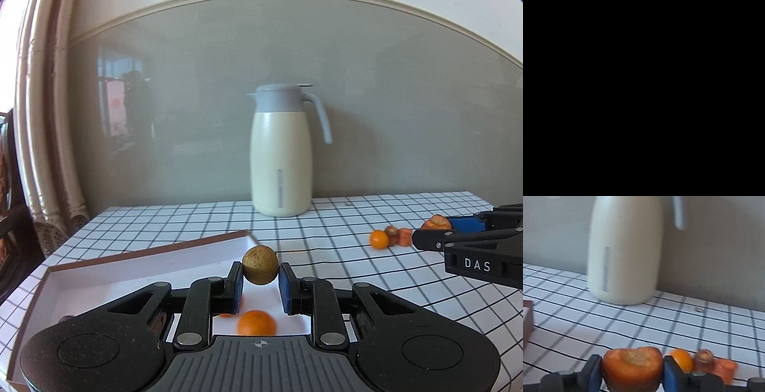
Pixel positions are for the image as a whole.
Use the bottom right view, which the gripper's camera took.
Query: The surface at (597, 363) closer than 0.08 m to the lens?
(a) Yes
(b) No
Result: b
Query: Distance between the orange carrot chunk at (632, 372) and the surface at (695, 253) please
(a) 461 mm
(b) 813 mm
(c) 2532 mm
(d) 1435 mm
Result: a
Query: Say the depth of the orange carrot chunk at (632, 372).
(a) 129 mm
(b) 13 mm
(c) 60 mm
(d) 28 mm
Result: a
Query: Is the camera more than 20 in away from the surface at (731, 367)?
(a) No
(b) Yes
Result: a
